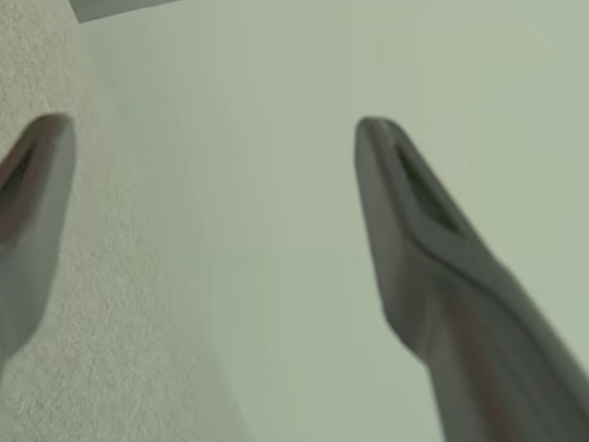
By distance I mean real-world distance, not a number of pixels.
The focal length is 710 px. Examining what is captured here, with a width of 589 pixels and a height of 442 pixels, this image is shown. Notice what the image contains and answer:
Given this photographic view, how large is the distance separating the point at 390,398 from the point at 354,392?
5.6cm

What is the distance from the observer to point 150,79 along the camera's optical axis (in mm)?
800

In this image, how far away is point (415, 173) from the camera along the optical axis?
3.79 inches

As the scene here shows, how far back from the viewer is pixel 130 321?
42.5cm

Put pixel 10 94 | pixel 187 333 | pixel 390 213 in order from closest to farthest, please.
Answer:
pixel 390 213
pixel 10 94
pixel 187 333

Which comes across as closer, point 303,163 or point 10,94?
point 10,94

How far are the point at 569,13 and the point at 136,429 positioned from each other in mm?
622

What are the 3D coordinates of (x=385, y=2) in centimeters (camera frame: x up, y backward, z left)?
(23.5, -74.9, -9.9)

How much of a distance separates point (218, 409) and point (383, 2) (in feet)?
1.452

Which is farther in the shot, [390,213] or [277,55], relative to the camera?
[277,55]

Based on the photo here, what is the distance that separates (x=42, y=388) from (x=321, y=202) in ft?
2.071

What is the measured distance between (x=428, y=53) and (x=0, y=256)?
76.2cm

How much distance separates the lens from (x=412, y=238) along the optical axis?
0.288 ft

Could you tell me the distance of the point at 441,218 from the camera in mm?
90

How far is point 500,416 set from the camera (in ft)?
0.236

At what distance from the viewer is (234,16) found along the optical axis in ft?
2.472

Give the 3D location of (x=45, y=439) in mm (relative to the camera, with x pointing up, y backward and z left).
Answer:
(-94, -311, 107)

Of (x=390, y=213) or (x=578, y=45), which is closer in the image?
(x=390, y=213)

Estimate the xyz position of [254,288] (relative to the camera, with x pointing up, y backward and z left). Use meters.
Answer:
(-0.091, -1.012, 0.057)

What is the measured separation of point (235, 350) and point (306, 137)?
386 millimetres

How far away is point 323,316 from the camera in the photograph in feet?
3.432

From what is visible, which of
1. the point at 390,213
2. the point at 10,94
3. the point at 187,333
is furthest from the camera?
the point at 187,333

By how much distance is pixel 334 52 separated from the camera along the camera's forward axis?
2.575 feet
